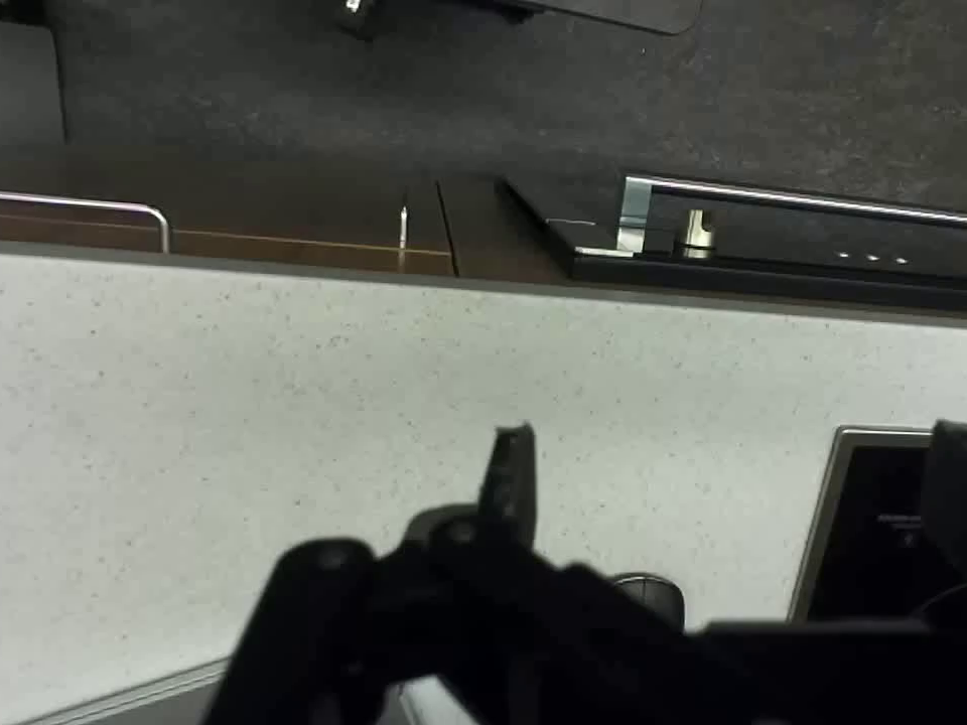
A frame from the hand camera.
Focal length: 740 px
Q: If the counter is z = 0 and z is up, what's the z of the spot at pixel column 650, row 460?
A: about 0.0 centimeters
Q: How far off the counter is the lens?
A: about 38.1 centimeters
